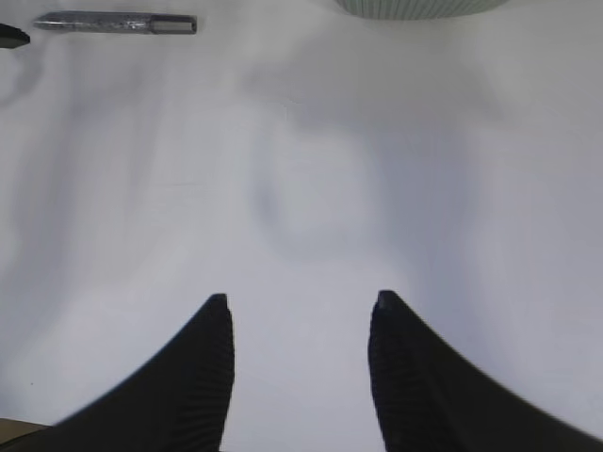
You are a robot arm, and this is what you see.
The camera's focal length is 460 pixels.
(1) Which of pixel (106, 406) and pixel (364, 379) is at the front, depth-wise? Answer in a sentence.
Solution: Weighing pixel (106, 406) against pixel (364, 379) for camera distance, the nearer is pixel (106, 406).
(2) What is the distance between the camera and pixel (543, 230)? Measure in cm. Answer in a sentence.
Solution: Pixel (543, 230) has a depth from the camera of 33.7 cm.
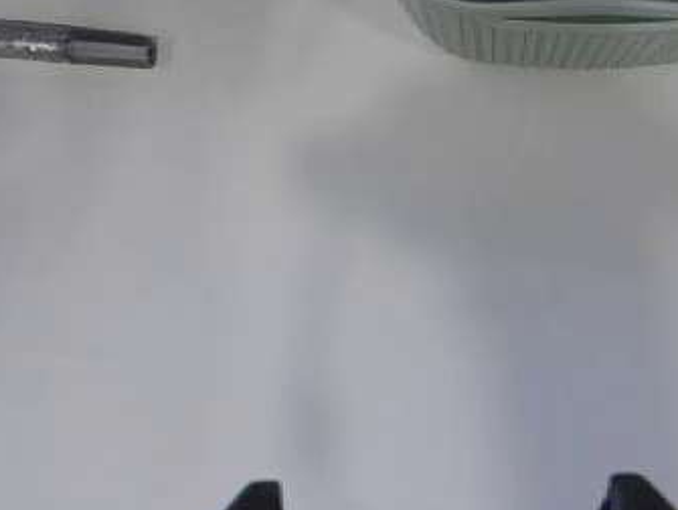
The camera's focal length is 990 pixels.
(3) What is the distance between the camera and pixel (23, 347)? Measure in cm. Answer in a sentence.
Solution: Pixel (23, 347) has a depth from the camera of 41.0 cm.
